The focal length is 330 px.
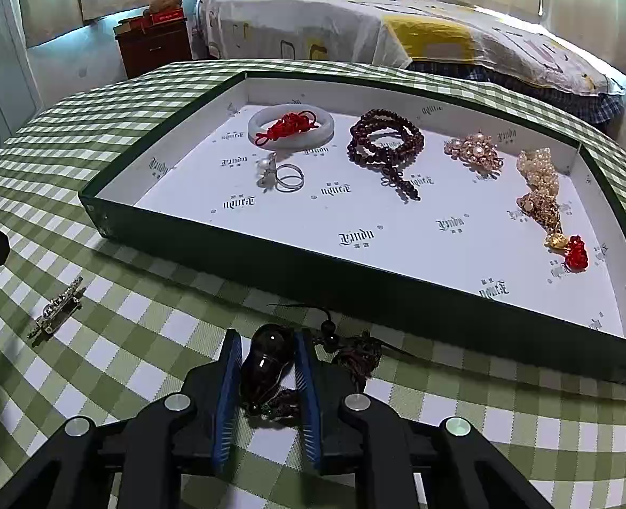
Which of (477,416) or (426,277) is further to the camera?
(426,277)

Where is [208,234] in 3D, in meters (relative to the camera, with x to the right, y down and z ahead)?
(-0.042, -0.008, 0.129)

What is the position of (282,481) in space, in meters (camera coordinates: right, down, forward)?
(-0.008, 0.078, 0.094)

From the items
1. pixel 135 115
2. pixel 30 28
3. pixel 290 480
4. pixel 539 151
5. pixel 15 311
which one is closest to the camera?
pixel 290 480

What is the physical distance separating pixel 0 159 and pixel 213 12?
63.96 inches

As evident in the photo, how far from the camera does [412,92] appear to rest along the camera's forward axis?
0.250 meters

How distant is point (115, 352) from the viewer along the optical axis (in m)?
0.124

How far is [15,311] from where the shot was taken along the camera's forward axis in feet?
0.432

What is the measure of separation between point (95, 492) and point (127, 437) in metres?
0.018

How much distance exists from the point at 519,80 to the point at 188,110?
81.0cm

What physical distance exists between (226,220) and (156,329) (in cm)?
7.4

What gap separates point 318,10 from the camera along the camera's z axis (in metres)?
0.595

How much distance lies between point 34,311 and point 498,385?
0.776ft

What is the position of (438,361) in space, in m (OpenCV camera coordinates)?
(0.054, 0.044, 0.127)

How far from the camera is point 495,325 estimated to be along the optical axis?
11.1 centimetres

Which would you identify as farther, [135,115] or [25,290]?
[135,115]

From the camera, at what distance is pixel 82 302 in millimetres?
141

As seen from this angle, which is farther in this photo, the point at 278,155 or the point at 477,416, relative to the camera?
the point at 278,155

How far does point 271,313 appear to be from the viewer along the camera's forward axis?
0.466ft

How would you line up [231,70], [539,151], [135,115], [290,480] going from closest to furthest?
[290,480]
[539,151]
[135,115]
[231,70]

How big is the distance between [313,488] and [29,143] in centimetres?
48.8

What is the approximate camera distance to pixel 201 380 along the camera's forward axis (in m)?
0.086

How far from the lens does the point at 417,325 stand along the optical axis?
12.9 cm
